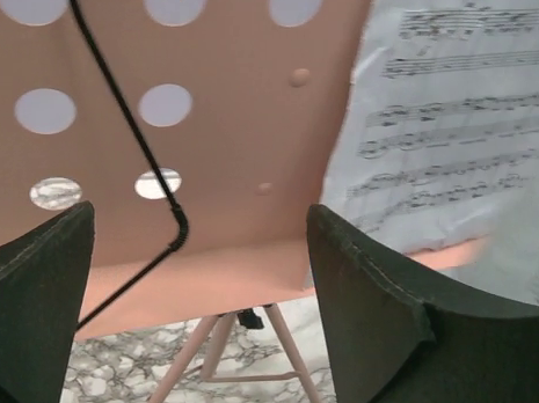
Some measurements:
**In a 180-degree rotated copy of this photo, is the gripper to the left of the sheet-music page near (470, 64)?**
No.

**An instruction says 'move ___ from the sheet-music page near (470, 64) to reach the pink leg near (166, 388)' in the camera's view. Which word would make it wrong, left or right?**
Right.

